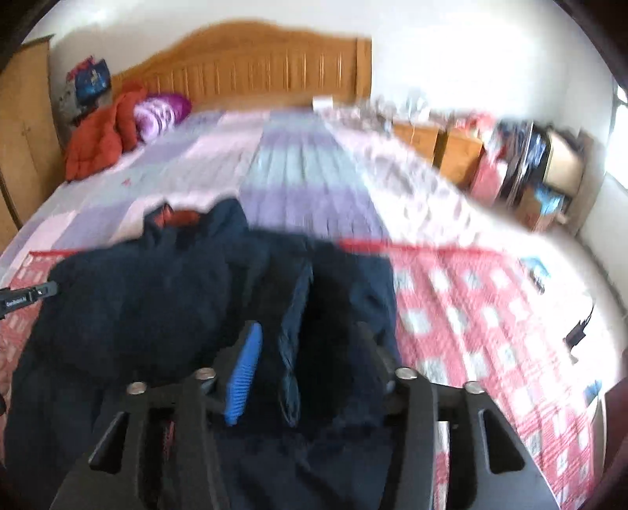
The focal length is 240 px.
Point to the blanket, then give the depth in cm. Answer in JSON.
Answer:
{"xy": [490, 314], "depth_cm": 31.7}

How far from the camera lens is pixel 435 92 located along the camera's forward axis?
1.265 m

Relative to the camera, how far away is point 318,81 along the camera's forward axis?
1.296 metres

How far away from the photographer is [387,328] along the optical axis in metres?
0.212

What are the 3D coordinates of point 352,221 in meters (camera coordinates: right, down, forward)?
(0.088, -0.087, 0.467)

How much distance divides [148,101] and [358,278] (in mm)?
1581

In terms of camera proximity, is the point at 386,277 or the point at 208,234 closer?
the point at 386,277

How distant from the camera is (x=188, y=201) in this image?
1.715ft

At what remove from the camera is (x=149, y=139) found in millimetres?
1015

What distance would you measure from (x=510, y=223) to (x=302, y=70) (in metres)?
1.946

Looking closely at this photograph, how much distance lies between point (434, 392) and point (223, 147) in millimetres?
968

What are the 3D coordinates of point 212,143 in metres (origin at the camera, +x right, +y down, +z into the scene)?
(-0.394, -0.504, 0.863)

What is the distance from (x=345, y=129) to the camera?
103.1 centimetres

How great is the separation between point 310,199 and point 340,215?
8.5 cm

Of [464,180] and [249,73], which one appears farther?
[464,180]

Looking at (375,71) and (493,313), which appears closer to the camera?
(493,313)

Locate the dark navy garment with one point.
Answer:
(156, 297)

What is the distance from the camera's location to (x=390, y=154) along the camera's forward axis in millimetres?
807

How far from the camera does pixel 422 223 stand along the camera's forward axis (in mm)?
489
